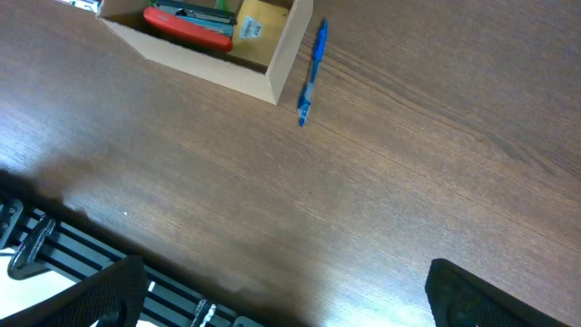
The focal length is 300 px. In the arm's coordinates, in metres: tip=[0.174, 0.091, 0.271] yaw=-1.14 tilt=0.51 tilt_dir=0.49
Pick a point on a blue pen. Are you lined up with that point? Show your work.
Blue pen: pixel (321, 37)
Where the gripper would land: (295, 207)
Error right in the image ~ 0.033 m
Error up in the image ~ 0.220 m
Image right, in the arm's axes = (cos(yaw), sin(yaw)) = (cos(-1.14), sin(-1.14)) = (0.418, -0.909)
Image up, in the arm's axes = (-sin(yaw), cos(yaw)) = (0.909, 0.418)
Move = error right * image right + error up * image up = 0.033 * (0.418, -0.909) + 0.220 * (0.909, 0.418) = (0.214, 0.062) m
Target = tip + move = (0.174, 0.091) + (0.214, 0.062) = (0.388, 0.153) m
Length of the move = sqrt(0.214**2 + 0.062**2) = 0.223 m
Lined up (within 0.02 m)? 0.223 >= 0.02, so no
